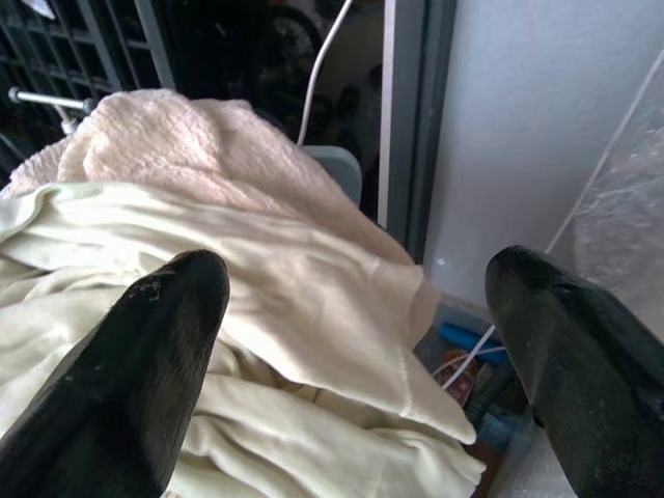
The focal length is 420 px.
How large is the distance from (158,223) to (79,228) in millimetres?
51

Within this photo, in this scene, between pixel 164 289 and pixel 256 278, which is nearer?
pixel 164 289

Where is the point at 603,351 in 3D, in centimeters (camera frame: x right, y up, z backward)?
(4.0, -1.6, -6.3)

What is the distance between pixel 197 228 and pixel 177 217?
0.045ft

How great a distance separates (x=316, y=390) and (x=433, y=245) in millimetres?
796

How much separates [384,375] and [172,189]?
6.07 inches

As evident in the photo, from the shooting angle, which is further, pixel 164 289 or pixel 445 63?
pixel 445 63

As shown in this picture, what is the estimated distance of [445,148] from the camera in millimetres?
824

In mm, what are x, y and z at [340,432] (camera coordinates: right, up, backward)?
(2, -83, -188)

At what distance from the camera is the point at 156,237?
0.708ft

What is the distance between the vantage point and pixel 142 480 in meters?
0.07

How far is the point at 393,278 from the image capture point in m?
0.25

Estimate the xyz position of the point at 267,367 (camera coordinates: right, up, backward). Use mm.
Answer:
(-33, -57, -199)

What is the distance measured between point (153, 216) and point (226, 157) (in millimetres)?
67

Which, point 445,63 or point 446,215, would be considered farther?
point 446,215

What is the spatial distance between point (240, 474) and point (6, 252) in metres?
0.19

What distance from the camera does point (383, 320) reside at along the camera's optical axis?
0.23 metres

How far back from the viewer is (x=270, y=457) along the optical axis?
179 millimetres

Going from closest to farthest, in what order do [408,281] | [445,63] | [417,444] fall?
1. [417,444]
2. [408,281]
3. [445,63]

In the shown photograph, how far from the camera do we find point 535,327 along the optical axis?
8.2 centimetres

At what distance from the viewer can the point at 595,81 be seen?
62.4 centimetres

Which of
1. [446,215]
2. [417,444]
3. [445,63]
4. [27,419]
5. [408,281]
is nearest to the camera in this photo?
[27,419]

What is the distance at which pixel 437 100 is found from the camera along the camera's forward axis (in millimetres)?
744
